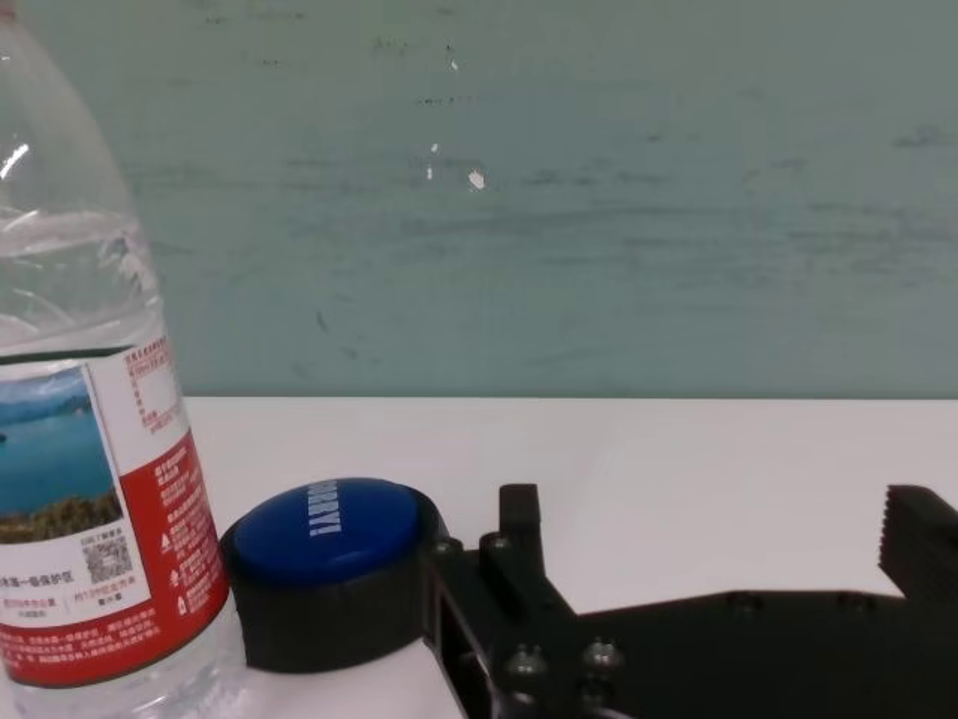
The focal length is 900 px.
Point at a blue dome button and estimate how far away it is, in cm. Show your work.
Location: (334, 531)
Edges: (232, 545), (419, 519)
Size in the image = √((419 - 232)² + (545 - 519)²) = 189 px
True size ≈ 6.4 cm
Distance = focal length · true size / size in the image = 900 · 6.4 / 189 = 30.5 cm
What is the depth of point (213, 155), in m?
0.52
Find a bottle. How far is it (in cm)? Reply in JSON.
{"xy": [121, 625], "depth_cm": 23.7}
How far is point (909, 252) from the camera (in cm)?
44.2
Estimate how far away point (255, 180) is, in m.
0.52
